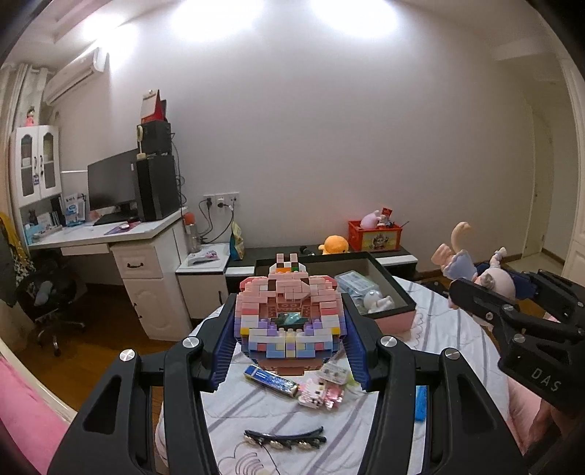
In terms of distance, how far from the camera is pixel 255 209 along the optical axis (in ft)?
4.885

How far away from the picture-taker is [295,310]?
0.339 feet

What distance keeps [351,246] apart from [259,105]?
1121 millimetres

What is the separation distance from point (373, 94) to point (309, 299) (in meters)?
1.663

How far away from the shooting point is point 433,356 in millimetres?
66

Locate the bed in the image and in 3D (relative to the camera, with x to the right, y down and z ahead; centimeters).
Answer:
(449, 339), at (28.8, 17.6, 29.1)

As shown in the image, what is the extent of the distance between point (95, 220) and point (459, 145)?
307.6 cm

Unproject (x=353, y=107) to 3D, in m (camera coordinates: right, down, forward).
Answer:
(0.446, -0.894, 1.283)

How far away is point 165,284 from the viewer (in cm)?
105.3

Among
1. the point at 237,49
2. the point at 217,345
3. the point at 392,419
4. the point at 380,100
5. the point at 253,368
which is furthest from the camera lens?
the point at 380,100

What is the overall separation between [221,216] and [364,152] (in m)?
1.072

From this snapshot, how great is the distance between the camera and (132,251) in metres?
0.963

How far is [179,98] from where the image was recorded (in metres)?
1.187

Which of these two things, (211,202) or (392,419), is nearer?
(392,419)

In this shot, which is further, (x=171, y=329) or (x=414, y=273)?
(x=414, y=273)

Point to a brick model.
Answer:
(288,322)

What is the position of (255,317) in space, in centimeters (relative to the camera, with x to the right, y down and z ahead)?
(-1.4, 3.4, 9.4)

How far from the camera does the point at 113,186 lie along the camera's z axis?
1.194 m

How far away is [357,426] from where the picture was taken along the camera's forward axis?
192 mm
